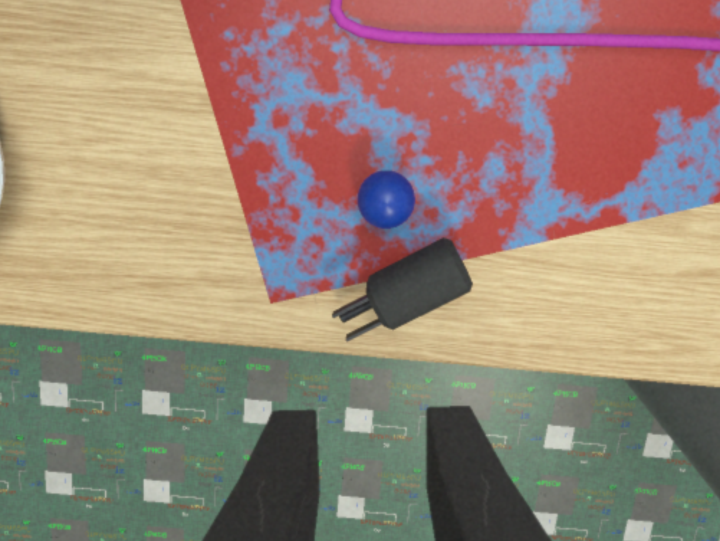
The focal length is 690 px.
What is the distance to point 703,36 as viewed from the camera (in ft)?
0.97

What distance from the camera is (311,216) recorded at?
32.4 centimetres

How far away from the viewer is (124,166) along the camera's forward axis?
1.056 feet

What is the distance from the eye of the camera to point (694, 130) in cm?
30.7

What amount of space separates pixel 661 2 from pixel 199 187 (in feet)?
0.71

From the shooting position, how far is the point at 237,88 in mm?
310

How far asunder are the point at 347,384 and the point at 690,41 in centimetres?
84.9

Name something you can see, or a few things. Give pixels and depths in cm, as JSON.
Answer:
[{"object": "plug", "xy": [410, 288], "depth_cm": 30.0}, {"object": "ball", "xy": [385, 199], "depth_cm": 29.5}]

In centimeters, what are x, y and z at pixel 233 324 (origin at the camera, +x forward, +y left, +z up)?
(34.0, 6.2, -2.6)

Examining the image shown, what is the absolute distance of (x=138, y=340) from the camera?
1.07 m

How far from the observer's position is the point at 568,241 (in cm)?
32.4

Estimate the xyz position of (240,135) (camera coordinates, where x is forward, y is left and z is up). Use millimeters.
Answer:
(315, 53, 60)

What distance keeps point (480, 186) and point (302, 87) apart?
9.1 centimetres

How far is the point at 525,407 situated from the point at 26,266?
0.88 metres

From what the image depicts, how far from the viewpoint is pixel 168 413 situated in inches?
43.45
